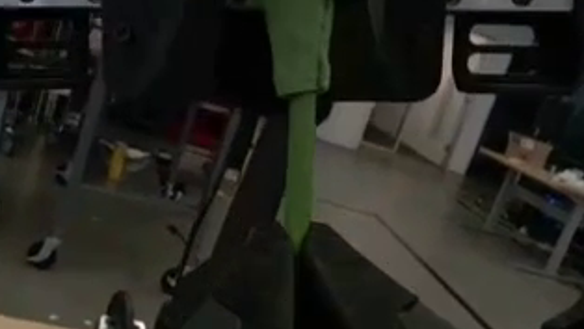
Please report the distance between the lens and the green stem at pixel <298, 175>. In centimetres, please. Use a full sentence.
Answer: Along the camera's viewing axis, the green stem at pixel <298, 175> is 10.6 centimetres out.
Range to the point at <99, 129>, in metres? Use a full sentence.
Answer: Looking through the camera, the point at <99, 129> is about 2.633 metres away.
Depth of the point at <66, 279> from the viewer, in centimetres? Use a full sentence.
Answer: The depth of the point at <66, 279> is 234.6 centimetres.
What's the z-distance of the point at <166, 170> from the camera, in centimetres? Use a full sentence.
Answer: From where the picture was taken, the point at <166, 170> is about 303.3 centimetres away.
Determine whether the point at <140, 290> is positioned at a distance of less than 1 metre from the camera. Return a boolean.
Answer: False
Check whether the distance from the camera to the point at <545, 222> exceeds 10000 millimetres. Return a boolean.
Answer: False
